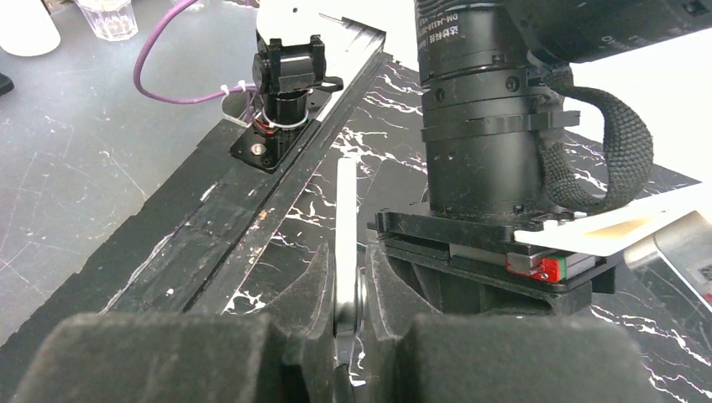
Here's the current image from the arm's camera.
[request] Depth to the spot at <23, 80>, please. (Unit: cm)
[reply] 51.3 cm
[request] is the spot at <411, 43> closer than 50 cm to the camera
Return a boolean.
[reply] False
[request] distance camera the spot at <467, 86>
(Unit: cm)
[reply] 14.2 cm
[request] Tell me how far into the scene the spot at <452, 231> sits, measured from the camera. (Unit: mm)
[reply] 147 mm
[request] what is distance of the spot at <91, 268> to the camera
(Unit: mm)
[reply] 375 mm
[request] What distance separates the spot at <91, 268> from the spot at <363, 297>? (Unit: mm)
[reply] 378 mm
